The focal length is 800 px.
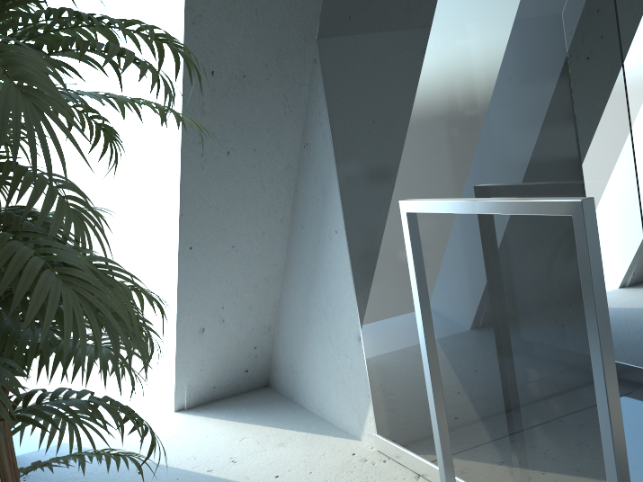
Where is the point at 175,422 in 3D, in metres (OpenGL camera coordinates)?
(-0.60, -0.75, -3.29)

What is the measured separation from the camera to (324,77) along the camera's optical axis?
8.27 ft

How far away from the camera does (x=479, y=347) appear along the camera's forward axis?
2.03 metres

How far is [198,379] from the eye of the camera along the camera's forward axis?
3.35m

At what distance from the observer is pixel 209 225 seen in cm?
283

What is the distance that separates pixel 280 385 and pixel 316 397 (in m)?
0.39

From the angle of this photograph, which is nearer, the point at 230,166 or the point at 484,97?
the point at 484,97

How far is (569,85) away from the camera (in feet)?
5.17

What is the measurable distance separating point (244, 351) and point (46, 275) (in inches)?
94.8

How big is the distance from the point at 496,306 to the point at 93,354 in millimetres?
1072

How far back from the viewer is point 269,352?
3450 mm

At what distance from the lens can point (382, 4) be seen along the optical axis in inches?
83.8

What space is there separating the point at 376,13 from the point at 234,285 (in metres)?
1.31

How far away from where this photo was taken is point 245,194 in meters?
2.81

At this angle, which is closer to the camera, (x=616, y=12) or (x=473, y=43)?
(x=616, y=12)

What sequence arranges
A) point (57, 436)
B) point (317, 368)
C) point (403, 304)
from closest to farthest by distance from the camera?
point (403, 304) → point (317, 368) → point (57, 436)

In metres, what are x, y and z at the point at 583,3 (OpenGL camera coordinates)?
(0.49, 0.45, -1.50)

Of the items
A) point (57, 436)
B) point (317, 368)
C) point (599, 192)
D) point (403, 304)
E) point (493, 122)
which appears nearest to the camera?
point (599, 192)

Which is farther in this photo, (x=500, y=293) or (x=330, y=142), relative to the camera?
(x=330, y=142)

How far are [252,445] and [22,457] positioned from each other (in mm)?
965

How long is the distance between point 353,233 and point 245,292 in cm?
76

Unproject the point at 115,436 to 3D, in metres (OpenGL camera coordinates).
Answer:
(-0.83, -0.79, -3.22)

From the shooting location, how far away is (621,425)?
1487 mm
